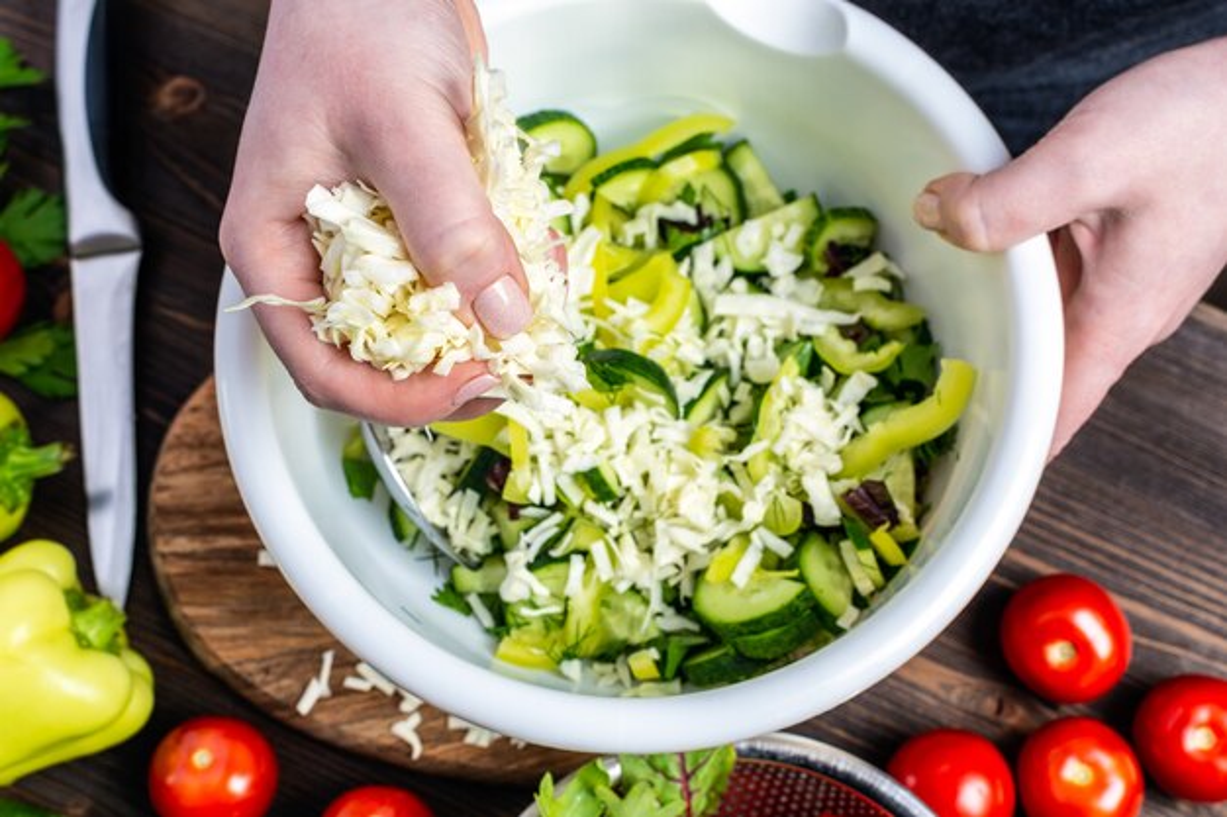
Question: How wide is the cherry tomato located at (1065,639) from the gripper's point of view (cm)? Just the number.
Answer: 4.0

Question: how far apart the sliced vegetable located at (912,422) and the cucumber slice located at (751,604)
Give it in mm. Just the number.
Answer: 72

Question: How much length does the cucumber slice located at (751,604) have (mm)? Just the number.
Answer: 34

